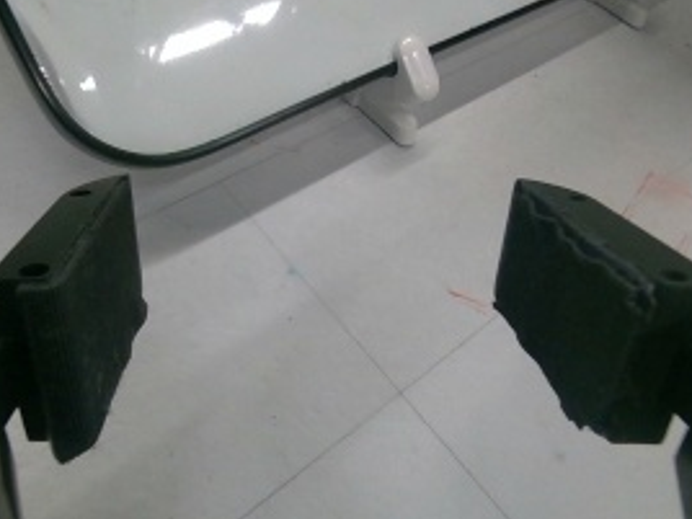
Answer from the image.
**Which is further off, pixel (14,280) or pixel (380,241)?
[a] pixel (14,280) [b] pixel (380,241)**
b

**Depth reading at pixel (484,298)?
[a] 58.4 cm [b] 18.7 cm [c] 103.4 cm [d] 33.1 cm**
b

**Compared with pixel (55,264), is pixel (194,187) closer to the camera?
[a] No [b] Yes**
a

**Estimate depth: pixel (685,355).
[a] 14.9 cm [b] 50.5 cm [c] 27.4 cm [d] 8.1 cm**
d

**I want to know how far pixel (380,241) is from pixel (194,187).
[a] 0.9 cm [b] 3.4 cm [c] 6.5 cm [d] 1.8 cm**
c

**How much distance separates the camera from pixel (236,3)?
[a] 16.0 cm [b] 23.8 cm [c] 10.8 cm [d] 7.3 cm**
a

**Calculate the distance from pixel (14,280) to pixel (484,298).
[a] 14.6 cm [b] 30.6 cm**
a

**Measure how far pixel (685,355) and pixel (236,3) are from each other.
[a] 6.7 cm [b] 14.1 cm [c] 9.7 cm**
b

